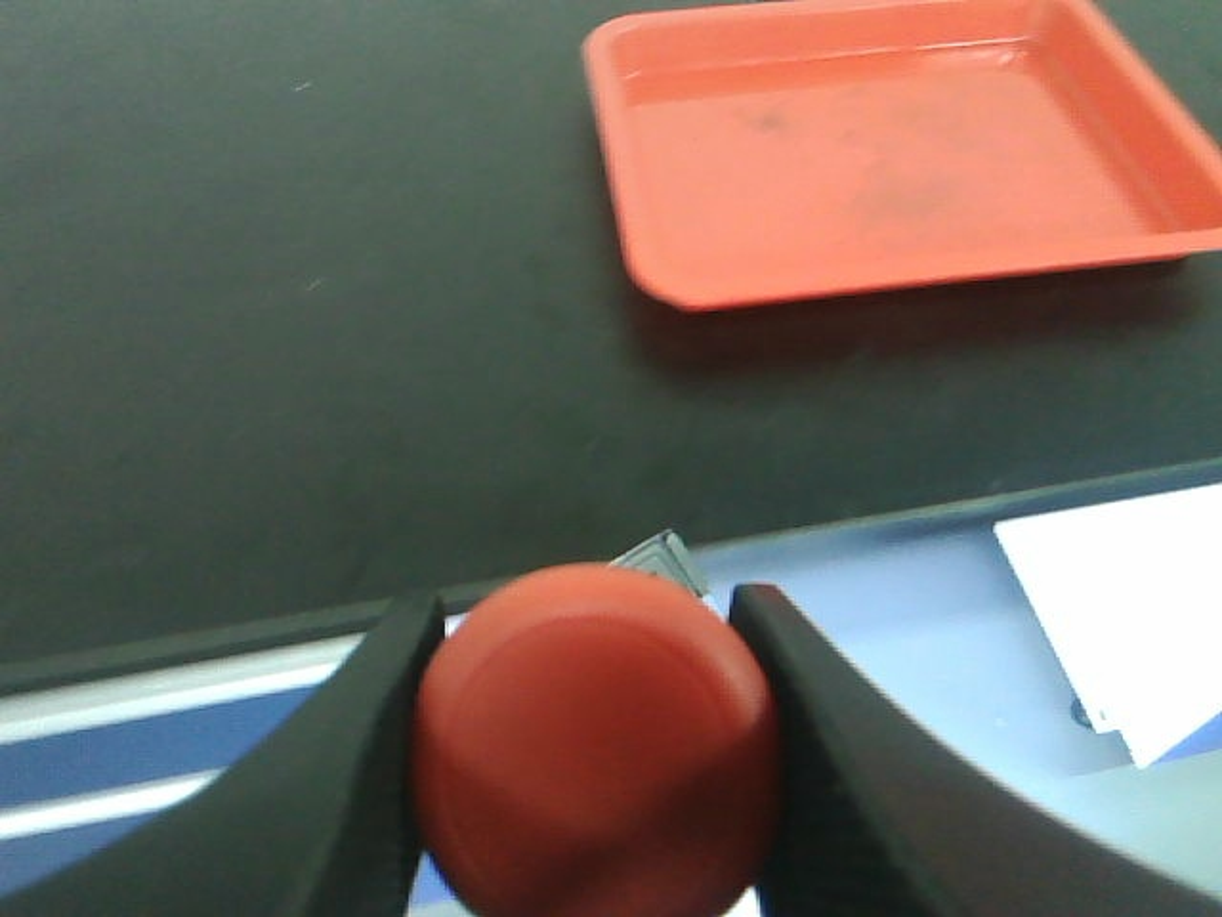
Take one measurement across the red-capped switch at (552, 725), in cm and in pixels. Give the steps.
Physical size: about 3.7 cm
Endpoints: (415, 725), (776, 725)
Size in pixels = 776 - 415 = 361 px
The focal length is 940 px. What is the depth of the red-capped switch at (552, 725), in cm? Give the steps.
Distance from the camera = focal length * physical size / size in pixels = 940 * 3.7 / 361 = 9.6 cm
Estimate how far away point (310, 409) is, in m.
0.463
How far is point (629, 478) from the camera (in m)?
0.434
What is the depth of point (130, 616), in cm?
39.9
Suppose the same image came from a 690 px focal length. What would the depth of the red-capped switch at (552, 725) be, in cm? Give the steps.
Distance from the camera = focal length * physical size / size in pixels = 690 * 3.7 / 361 = 7.1 cm
